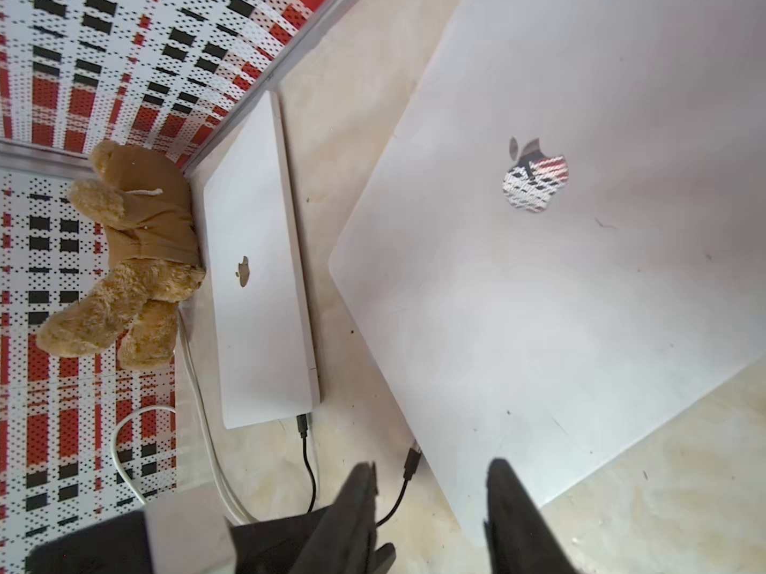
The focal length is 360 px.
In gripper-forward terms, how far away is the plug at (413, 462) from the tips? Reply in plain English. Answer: The gripper's remaining advance to be level with the plug at (413, 462) is 10.3 cm.
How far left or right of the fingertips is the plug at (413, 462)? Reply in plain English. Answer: The left-right offset of the plug at (413, 462) with respect to the end effector is 1.0 cm left.
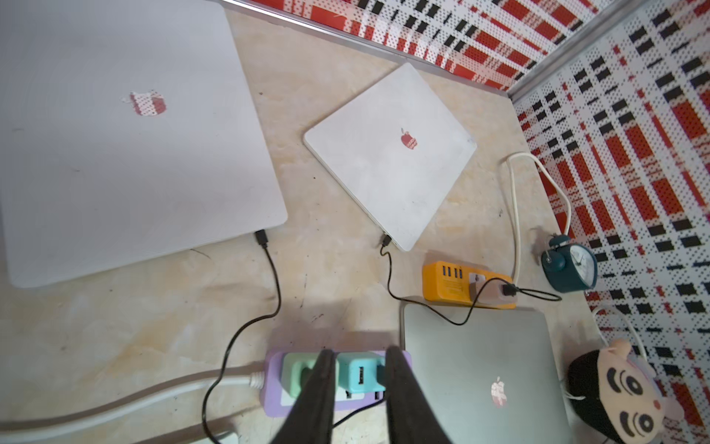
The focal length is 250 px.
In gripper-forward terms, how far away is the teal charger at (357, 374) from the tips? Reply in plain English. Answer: The gripper's remaining advance to be level with the teal charger at (357, 374) is 7.2 cm.
